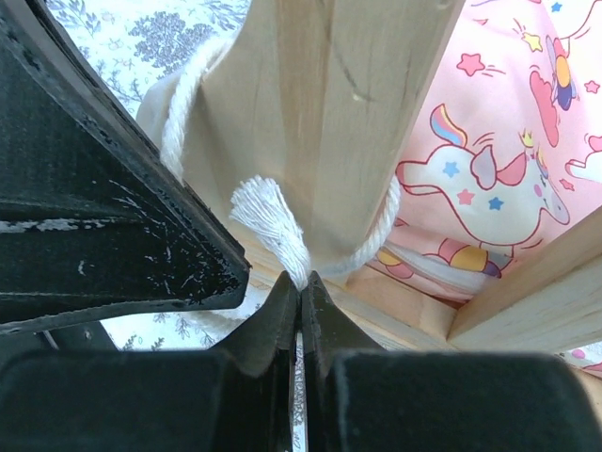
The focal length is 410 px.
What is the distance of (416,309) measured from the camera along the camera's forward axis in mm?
175

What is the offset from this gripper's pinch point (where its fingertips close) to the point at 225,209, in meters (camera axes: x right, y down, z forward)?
(-0.028, -0.026, 0.006)

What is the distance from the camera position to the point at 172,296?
102 millimetres

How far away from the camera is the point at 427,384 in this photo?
1.25 inches

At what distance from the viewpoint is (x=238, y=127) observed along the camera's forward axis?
110 millimetres

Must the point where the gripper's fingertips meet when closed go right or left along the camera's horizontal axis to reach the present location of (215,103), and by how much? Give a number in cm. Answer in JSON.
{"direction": "left", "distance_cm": 2.2}

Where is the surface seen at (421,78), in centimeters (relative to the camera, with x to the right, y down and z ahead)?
(2.1, -2.6, 7.1)

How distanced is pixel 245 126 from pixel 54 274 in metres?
0.057

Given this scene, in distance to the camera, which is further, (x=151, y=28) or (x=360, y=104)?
(x=151, y=28)

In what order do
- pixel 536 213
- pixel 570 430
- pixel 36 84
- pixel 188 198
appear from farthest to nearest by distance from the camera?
pixel 536 213 > pixel 188 198 > pixel 36 84 > pixel 570 430

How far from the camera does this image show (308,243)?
0.476 ft

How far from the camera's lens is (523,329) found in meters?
0.124

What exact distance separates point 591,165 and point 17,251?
0.654ft

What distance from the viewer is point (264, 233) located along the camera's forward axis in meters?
0.128

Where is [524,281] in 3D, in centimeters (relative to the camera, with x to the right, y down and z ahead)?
(6.6, 1.6, 11.8)

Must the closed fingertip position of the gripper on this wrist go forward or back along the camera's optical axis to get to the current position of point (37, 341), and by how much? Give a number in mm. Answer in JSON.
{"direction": "forward", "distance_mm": 137}

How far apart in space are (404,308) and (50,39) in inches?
6.00

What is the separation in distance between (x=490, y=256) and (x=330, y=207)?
0.250ft

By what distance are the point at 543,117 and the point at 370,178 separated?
0.086 m

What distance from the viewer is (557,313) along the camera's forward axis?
10.9 centimetres

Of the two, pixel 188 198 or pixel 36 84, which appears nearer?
pixel 36 84

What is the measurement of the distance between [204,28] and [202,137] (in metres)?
0.366

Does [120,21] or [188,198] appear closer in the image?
[188,198]

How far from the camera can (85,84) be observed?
0.257ft

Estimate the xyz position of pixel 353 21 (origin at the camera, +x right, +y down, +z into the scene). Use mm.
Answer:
(9, -34, 69)

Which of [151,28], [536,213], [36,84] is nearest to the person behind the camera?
[36,84]

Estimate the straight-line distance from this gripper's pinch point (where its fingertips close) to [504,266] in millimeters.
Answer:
79
